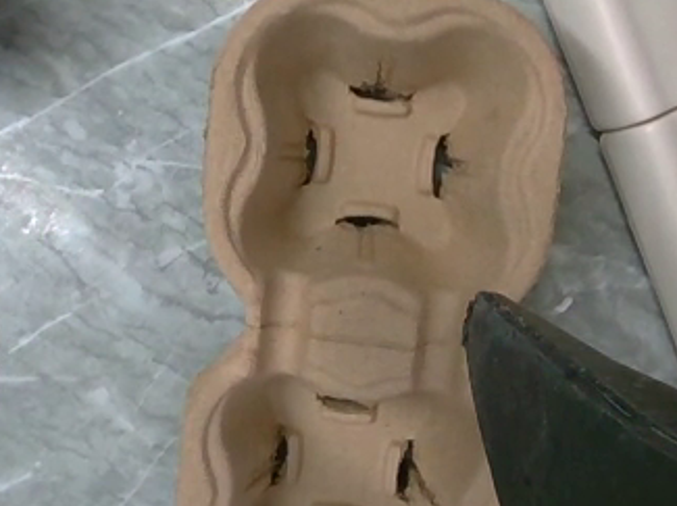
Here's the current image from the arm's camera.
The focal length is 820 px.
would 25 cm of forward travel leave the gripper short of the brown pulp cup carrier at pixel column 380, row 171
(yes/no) no
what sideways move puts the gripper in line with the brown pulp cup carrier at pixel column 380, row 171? 4.6 cm right.
